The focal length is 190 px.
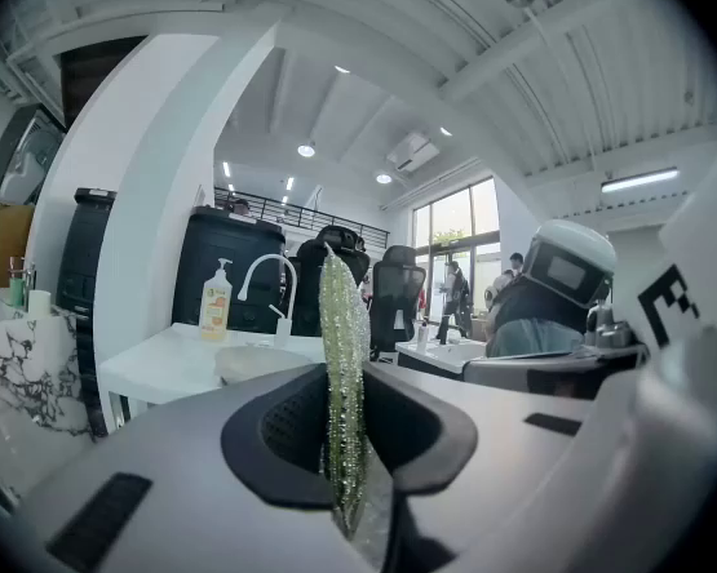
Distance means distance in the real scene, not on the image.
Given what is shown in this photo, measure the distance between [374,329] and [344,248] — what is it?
70.3cm

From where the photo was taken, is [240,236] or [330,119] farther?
[330,119]

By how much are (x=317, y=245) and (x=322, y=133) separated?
5220 mm

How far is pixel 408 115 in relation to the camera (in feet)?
11.913

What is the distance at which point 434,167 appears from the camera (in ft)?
16.340

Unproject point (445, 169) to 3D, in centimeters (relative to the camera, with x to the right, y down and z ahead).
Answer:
(248.0, -323.1, 470.5)

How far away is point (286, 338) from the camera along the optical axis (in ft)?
2.352

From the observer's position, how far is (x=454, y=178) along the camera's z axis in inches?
191.59

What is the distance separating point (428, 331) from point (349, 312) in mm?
1065

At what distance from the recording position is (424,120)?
12.110 feet

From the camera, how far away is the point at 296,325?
3.718 feet

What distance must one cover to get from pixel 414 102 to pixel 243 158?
5.129 metres

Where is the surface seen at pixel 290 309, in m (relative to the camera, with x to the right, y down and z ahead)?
(-0.268, 0.091, 0.736)

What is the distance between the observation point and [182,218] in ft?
1.841

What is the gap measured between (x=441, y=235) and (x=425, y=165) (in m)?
2.240

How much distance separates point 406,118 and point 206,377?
5667 millimetres

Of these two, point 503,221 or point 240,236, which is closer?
point 240,236

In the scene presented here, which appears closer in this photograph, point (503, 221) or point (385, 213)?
point (503, 221)

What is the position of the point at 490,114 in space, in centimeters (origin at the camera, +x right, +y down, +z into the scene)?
(146.2, -180.5, 142.2)

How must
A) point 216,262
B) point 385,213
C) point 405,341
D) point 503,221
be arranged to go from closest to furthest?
point 216,262, point 405,341, point 503,221, point 385,213

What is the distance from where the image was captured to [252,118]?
142.42 inches

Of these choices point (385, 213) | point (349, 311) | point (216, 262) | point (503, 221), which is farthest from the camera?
point (385, 213)

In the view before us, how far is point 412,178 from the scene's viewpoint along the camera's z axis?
18.716 ft
